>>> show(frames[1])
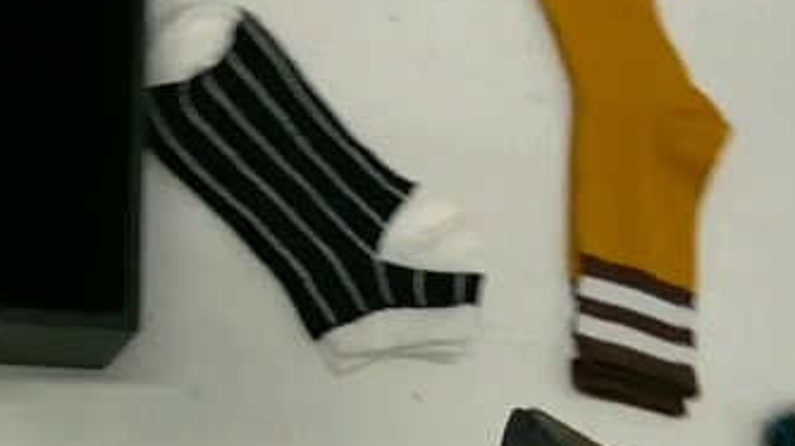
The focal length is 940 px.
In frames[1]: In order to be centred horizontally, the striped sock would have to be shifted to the right.
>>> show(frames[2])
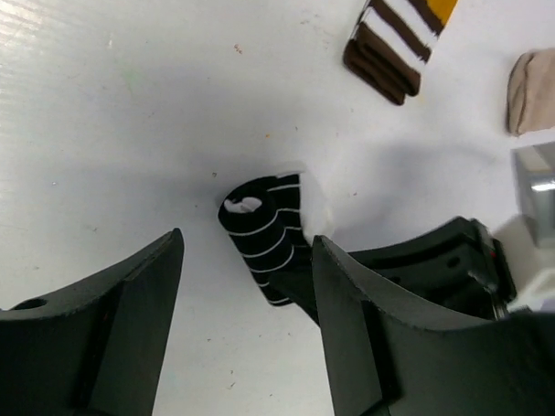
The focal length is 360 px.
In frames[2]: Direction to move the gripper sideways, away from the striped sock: left.
